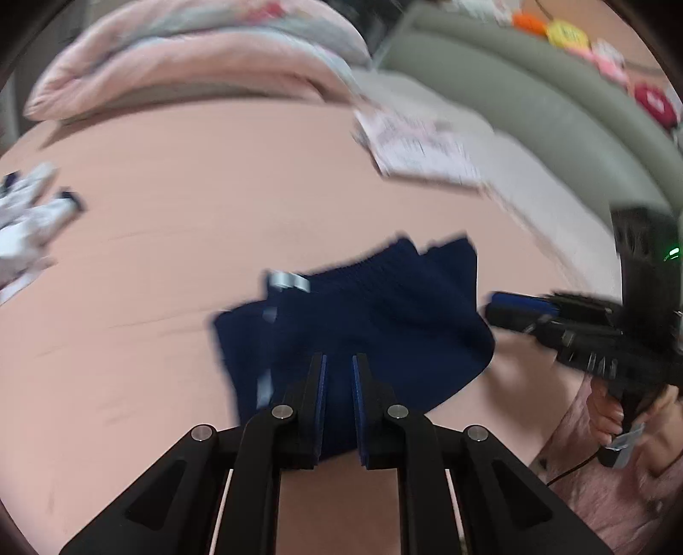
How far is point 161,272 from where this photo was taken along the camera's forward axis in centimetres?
19.2

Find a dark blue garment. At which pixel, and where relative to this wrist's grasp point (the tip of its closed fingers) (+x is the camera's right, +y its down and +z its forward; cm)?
[363,316], offset (1.9, -1.6, 6.0)

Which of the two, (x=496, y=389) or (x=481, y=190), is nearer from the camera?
(x=496, y=389)

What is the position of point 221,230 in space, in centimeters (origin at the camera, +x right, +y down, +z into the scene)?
(-11.4, -6.0, 23.5)

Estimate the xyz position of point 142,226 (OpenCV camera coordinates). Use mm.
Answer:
(-204, -68, 212)

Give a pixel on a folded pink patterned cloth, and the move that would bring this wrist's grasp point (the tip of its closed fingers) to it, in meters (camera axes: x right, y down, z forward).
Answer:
(422, 150), offset (0.158, -0.298, 0.287)

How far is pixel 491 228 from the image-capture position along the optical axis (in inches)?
15.03

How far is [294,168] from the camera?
327 millimetres

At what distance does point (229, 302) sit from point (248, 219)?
0.101m

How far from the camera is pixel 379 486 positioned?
141 millimetres

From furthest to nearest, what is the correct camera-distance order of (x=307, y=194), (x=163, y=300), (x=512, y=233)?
1. (x=512, y=233)
2. (x=307, y=194)
3. (x=163, y=300)

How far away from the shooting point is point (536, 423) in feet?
0.621

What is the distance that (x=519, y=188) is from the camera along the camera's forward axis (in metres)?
0.449

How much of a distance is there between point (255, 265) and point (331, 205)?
127 millimetres

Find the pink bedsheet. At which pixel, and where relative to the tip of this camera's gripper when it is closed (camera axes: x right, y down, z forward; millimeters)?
(179, 221), offset (-163, -107, 97)

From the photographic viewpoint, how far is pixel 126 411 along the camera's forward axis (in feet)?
0.405

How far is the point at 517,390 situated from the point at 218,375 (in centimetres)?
27.4

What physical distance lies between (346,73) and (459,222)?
492mm

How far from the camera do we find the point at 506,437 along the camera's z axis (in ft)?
0.580

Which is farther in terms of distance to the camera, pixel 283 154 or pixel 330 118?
pixel 330 118
